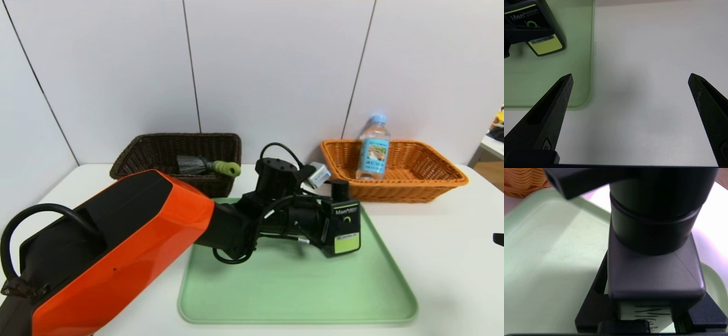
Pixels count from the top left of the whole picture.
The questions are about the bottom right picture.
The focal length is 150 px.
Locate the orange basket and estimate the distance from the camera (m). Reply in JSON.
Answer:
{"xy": [514, 181], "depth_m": 0.139}

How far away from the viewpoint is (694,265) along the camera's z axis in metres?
0.060

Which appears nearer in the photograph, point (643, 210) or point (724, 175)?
point (643, 210)

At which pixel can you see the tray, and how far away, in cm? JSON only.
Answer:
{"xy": [526, 261], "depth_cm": 13.4}

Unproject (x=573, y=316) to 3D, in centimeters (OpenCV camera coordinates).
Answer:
(-3.4, 5.3, 12.6)

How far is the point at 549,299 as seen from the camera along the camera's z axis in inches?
4.97

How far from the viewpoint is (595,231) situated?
0.586ft

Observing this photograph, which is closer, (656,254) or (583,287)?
(656,254)

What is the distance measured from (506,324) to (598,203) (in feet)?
0.526

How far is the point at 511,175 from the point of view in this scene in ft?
0.429

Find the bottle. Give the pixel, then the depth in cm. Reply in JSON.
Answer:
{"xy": [653, 268], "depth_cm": 6.0}

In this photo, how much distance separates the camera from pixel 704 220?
0.300 metres

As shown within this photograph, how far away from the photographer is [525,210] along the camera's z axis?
15.5cm

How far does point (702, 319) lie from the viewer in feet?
0.223

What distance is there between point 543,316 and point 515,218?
94 millimetres

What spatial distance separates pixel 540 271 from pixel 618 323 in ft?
0.312

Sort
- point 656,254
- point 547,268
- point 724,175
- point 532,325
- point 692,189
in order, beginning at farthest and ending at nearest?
point 724,175 → point 547,268 → point 532,325 → point 656,254 → point 692,189

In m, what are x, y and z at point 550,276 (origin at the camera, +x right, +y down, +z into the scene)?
(-0.056, 0.021, 0.135)

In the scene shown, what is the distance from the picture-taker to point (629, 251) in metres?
0.064

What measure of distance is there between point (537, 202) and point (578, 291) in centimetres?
10.4
